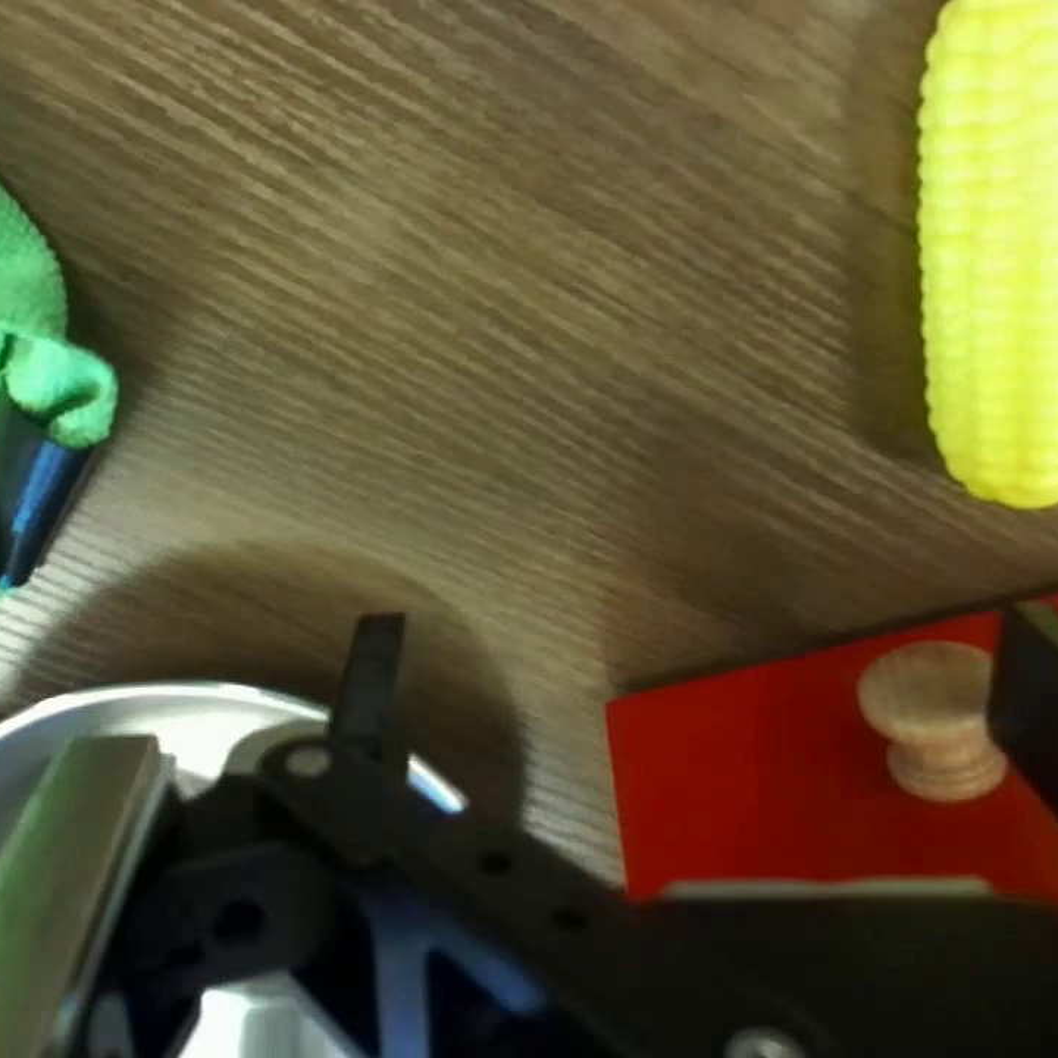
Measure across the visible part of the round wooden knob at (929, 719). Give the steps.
Real span ≈ 3.0 cm
Edges: (918, 643), (943, 804)
Span in pixels = √((943 − 918)² + (804 − 643)²) = 163 px
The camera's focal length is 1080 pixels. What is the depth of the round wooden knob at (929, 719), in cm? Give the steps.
Depth = focal length × real span / span in pixels = 1080 × 3.0 / 163 = 19.9 cm
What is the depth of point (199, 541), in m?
0.229
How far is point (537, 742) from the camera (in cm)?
25.1
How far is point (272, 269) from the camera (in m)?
0.202
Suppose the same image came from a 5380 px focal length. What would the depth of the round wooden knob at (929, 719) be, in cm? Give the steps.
Depth = focal length × real span / span in pixels = 5380 × 3.0 / 163 = 99.0 cm
